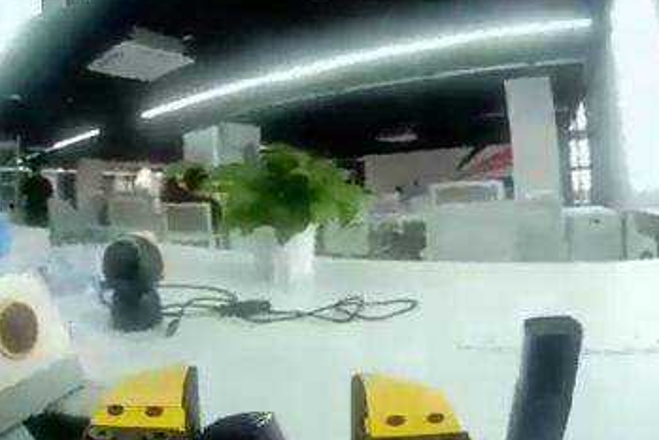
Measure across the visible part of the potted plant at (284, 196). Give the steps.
True span: about 23.9 cm
Endpoints: (248, 233), (323, 158)
Span in pixels = sqrt((323 - 248)^2 + (233 - 158)^2) = 106 px
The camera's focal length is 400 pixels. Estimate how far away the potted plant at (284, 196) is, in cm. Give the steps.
Depth = focal length * true span / span in pixels = 400 * 23.9 / 106 = 90.2 cm
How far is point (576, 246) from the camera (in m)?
2.14
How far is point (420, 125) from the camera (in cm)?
490.4
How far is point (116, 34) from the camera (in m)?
3.44
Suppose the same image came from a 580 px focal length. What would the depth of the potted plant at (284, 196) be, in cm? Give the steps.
Depth = focal length * true span / span in pixels = 580 * 23.9 / 106 = 130.8 cm
